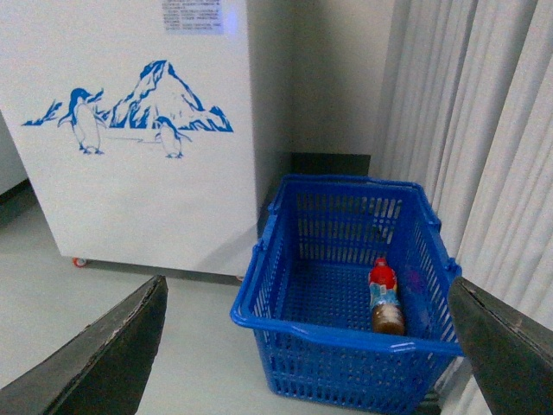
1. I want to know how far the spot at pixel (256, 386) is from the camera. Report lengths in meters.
0.653
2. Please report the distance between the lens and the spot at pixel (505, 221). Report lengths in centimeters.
43.2
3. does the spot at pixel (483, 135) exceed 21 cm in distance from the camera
yes
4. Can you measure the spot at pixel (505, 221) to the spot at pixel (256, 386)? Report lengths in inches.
20.0
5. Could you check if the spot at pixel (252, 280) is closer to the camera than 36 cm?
no
